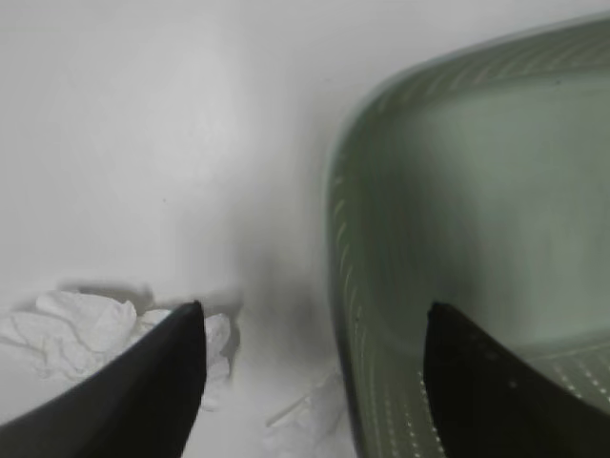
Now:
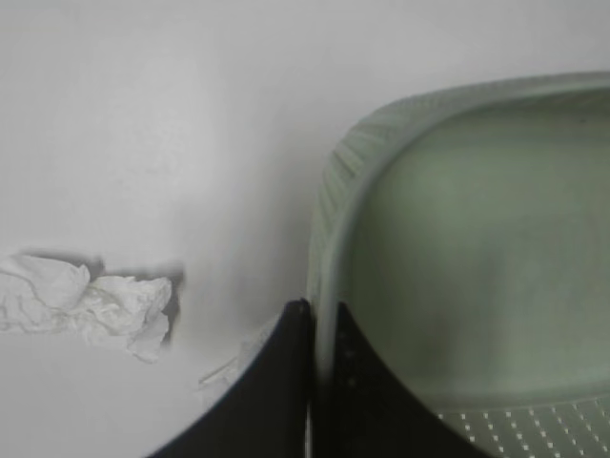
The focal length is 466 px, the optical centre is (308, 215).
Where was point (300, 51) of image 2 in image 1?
[372, 24]
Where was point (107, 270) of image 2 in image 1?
[156, 301]
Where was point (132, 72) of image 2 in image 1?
[171, 68]
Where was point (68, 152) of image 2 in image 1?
[103, 168]
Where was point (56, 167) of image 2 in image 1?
[91, 186]
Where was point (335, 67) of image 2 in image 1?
[418, 41]
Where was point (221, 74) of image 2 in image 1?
[276, 62]
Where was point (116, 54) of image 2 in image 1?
[150, 47]
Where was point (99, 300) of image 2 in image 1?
hidden
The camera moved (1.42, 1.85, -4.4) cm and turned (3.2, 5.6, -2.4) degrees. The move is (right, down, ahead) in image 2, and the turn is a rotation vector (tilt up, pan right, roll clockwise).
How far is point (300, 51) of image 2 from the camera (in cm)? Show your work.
In image 1: (372, 24)
Lens distortion: small
Corrected for the turn = (372, 24) rotated by (-3.2, -5.6, 2.4) degrees = (332, 57)
Shift in x = 332 - 300 = 32 px
Pixels from centre = 332 - 308 = 24 px
Depth = (focal length * move right - pixels from centre * move ahead) / shift = (466 * 1.42 - 24 * (-4.4)) / 32 = (661.72 - (-105.6)) / 32 = 767.32 / 32 = 24.0 cm
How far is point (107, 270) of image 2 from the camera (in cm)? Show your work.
In image 1: (156, 301)
Lens distortion: small
Corrected for the turn = (156, 301) rotated by (-3.2, -5.6, 2.4) degrees = (97, 324)
Shift in y = 324 - 270 = 54 px
Pixels from centre = 324 - 215 = 109 px
Depth = (focal length * move down - pixels from centre * move ahead) / shift = (466 * 1.85 - 109 * (-4.4)) / 54 = (862.1 - (-479.6)) / 54 = 1341.7 / 54 = 24.8 cm
